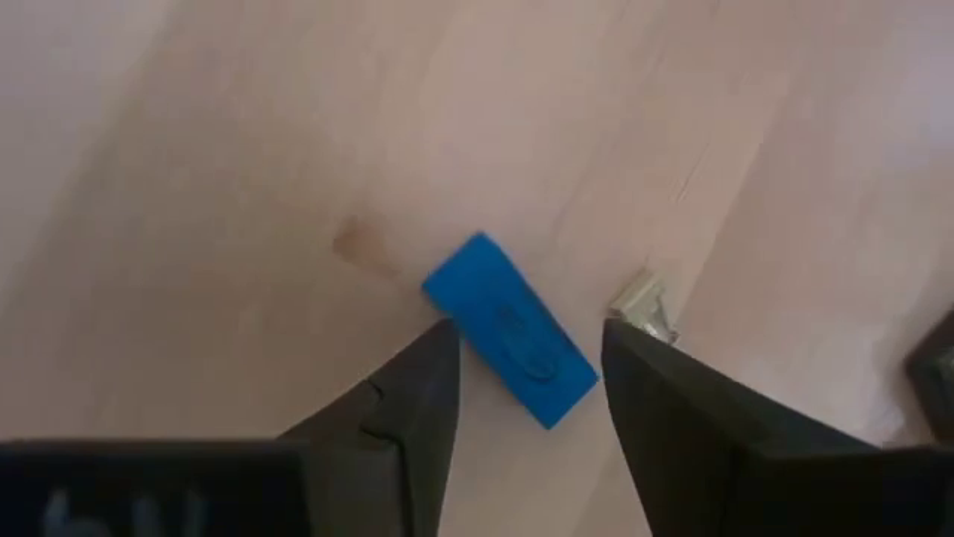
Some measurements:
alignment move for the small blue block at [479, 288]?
Left by 1 cm and up by 1 cm.

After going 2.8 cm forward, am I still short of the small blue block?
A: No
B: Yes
A: No

